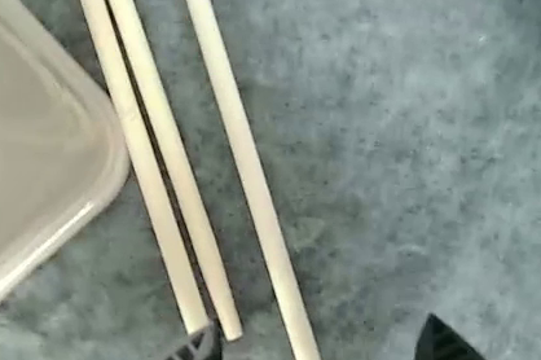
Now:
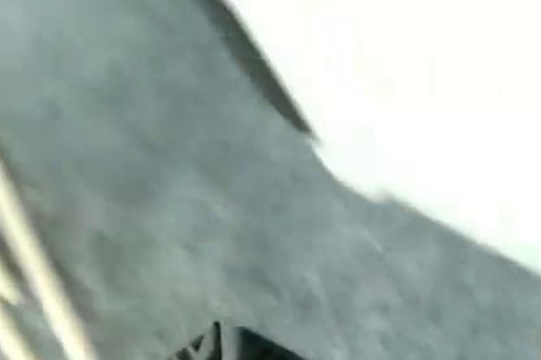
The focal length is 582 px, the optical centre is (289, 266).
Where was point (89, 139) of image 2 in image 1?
[337, 168]
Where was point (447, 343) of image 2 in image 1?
out of view
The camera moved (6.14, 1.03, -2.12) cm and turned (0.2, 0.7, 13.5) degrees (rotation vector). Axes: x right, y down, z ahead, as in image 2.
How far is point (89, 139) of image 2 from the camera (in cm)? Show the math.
Match in image 1: (337, 168)
Lens distortion: small
Without the rotation = (337, 168) rotated by (-0.2, -0.7, -13.5) degrees = (306, 162)
Parallax in x = 306 - 89 = 217 px
Pixels from centre = 306 - 289 = 17 px
Depth = (focal length × move right - pixels from centre × move ahead) / parallax = (582 × 6.14 - 17 × (-2.12)) / 217 = (3573.48 - (-36.04)) / 217 = 3609.52 / 217 = 16.6 cm
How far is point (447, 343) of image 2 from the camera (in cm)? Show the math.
Match in image 1: out of view, so can't triangulate
Estimated depth ≈ 16.1 cm
